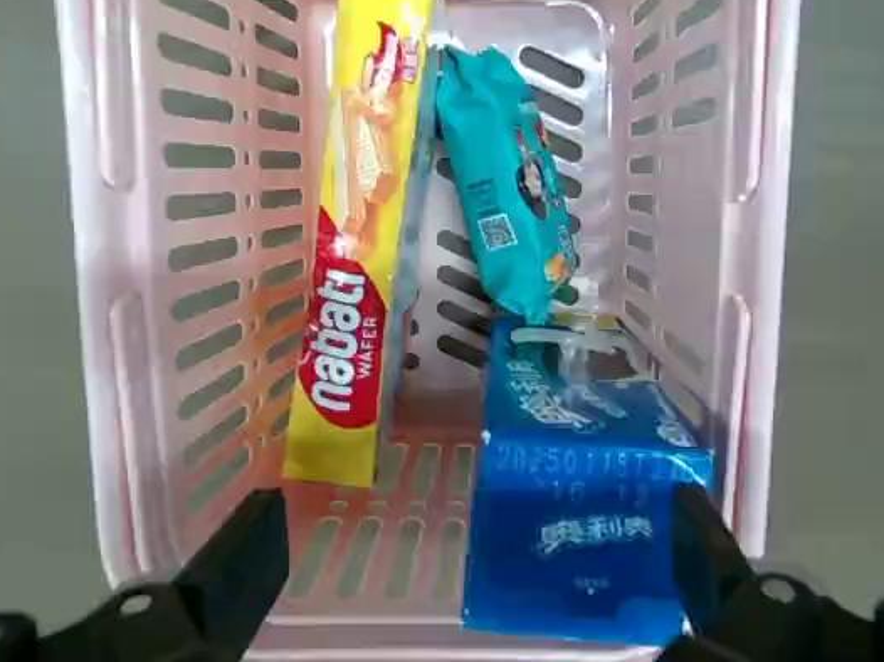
how long the slim teal packet seen at (505, 183) is? Give it in cm.

12.3

Which one is deeper in the image, the yellow wafer box or the blue packet seen at (585, 501)?

yellow wafer box

Find the distance between the slim teal packet seen at (505, 183) and the camera. Give it in cm.

28.1

